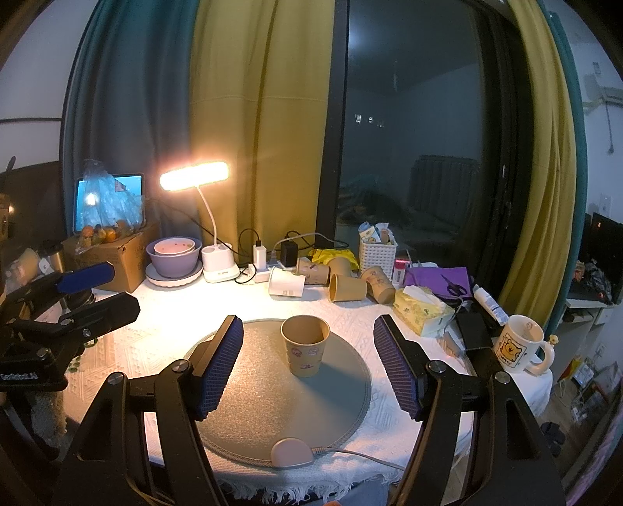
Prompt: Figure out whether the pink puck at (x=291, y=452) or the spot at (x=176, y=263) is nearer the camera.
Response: pink puck at (x=291, y=452)

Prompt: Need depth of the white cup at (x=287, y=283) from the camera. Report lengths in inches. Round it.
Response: 23

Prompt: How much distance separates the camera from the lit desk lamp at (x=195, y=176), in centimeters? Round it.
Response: 47

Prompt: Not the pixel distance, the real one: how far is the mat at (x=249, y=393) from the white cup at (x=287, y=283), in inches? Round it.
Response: 12

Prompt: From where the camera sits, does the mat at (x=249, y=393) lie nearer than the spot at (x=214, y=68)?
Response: Yes

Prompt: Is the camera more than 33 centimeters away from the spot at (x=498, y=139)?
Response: Yes

